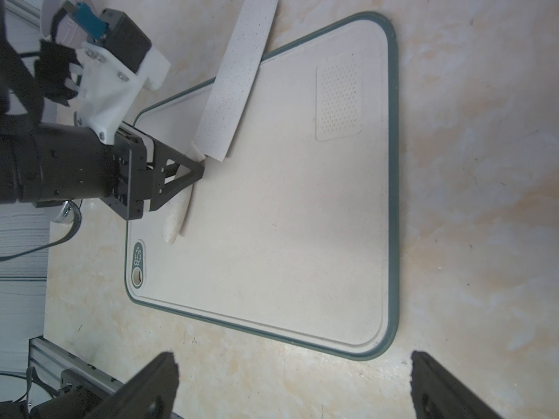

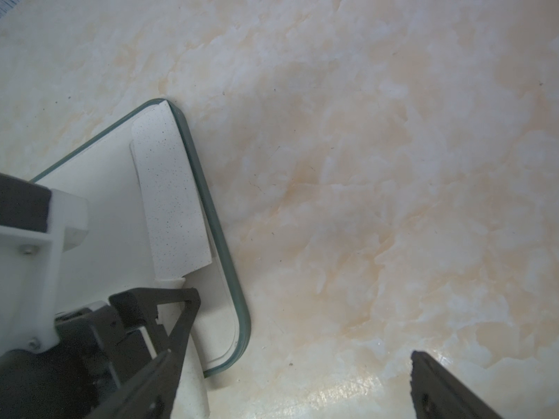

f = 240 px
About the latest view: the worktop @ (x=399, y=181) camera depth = 7.5 in
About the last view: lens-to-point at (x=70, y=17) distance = 14.1 in
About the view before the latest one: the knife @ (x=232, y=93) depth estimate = 11.4 in
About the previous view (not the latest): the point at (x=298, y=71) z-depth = 9.5 in
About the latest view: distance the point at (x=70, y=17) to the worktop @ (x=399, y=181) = 19.0 in
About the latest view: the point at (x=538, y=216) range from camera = 6.2 in
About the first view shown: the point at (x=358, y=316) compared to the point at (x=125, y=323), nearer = The point at (x=358, y=316)
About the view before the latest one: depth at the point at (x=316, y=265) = 8.4 in
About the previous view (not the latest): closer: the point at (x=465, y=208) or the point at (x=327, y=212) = The point at (x=465, y=208)
